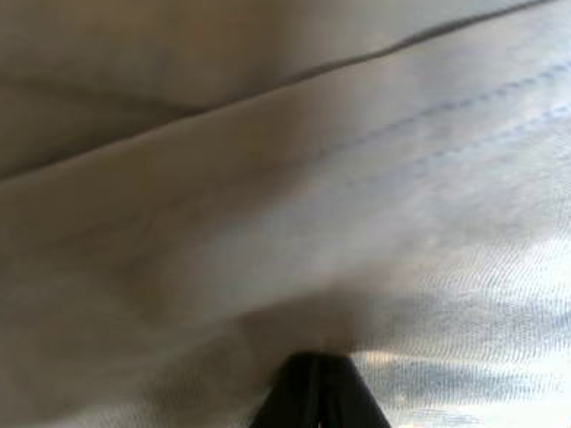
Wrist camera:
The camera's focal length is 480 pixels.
> What is the distance between the light blue T-shirt at [466, 187] and the spot at pixel [178, 136], measured point to point? Answer in a sentence.
Measured point to point, the light blue T-shirt at [466, 187] and the spot at pixel [178, 136] are 4.3 cm apart.
> Could you work out the distance between the spot at pixel [243, 292] and the spot at pixel [469, 294]? Answer in a sentence.
Measured point to point, the spot at pixel [243, 292] and the spot at pixel [469, 294] are 3.8 cm apart.
> Camera-to-light blue T-shirt at [466, 187] range? Answer in a sentence.
The estimated depth of the light blue T-shirt at [466, 187] from the camera is 7.1 cm.
> Guess how far the spot at pixel [524, 259] is from the lens. Answer in a sentence.
Relative to the camera, the spot at pixel [524, 259] sits at a depth of 7.6 cm.
> In this picture, how far from the camera is the spot at pixel [469, 294]? Answer in a sentence.
From the viewpoint of this photo, the spot at pixel [469, 294] is 7.9 cm away.
> Report the depth value at the spot at pixel [89, 148]. Answer in a sentence.
The picture puts the spot at pixel [89, 148] at a depth of 6.6 cm.
